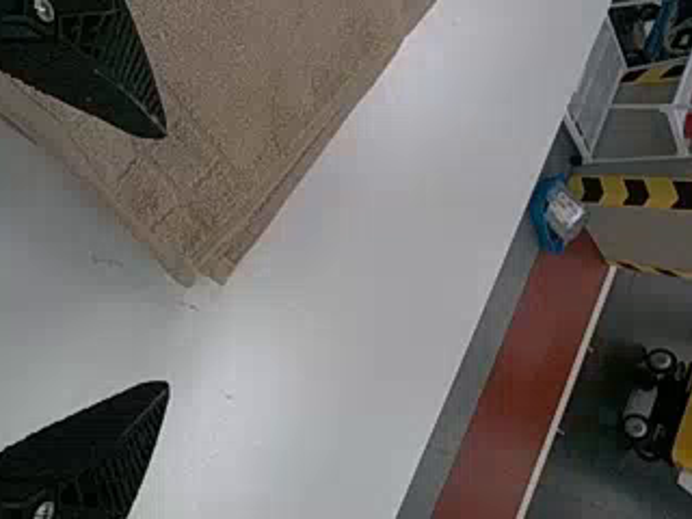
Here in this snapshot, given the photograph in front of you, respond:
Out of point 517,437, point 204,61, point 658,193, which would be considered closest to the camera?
point 204,61

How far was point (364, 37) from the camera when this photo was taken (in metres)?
0.301

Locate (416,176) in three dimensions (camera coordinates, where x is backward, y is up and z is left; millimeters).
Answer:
(-368, 65, -55)

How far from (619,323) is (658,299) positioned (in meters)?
0.781

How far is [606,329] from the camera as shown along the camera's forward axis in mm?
2931

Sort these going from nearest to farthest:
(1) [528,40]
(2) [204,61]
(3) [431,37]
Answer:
(2) [204,61]
(3) [431,37]
(1) [528,40]

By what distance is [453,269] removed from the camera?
412 mm

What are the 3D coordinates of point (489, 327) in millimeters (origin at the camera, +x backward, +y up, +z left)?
(-1993, -291, -614)

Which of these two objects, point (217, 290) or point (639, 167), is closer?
point (217, 290)

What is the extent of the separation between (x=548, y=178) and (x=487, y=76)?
6.112 feet

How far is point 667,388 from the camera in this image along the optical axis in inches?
134.10

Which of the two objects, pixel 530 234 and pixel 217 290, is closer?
pixel 217 290

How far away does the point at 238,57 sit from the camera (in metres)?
0.254

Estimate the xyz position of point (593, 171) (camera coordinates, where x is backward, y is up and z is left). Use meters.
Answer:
(-2.136, 0.406, -1.145)

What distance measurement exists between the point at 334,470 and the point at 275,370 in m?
0.106

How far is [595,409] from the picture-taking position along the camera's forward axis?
3.044 meters

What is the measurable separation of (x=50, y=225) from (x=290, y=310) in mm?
145

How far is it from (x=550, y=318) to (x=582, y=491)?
158.3cm

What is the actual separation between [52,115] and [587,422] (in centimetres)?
341.1

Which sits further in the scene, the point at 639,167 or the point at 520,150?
the point at 639,167

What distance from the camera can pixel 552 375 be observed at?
2.487 m

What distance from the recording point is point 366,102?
1.070 feet

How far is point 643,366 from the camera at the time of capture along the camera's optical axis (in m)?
3.571
